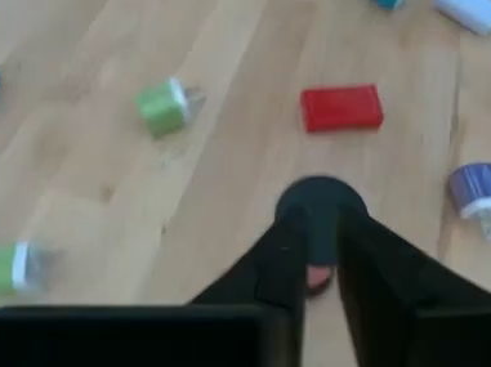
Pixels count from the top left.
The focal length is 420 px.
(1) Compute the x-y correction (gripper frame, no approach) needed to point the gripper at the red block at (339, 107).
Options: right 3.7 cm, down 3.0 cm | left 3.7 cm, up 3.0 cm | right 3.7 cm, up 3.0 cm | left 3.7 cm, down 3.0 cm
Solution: right 3.7 cm, down 3.0 cm
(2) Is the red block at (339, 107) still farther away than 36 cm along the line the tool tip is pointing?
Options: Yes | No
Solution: No
